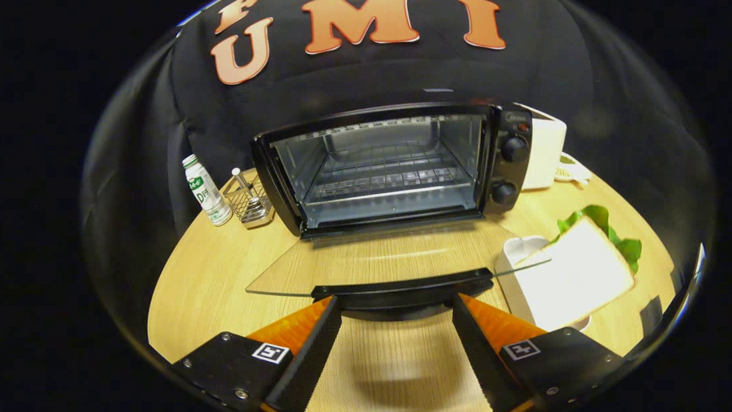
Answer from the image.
Operator: Which is nearer to us in this shot, pixel 210,220 or pixel 383,88?
Robot: Pixel 210,220
Operator: The toaster oven located at 387,164 is how far from the camera? Round it.
Robot: 41 cm
Operator: For this photo, is pixel 303,130 or pixel 254,102 closer to the camera?
Robot: Pixel 303,130
Operator: How far away from the viewer does pixel 329,138 sit? Round it.
Robot: 46 cm
Operator: how far between pixel 254,102 and the toaster oven located at 387,164
Round it.
Robot: 59 cm
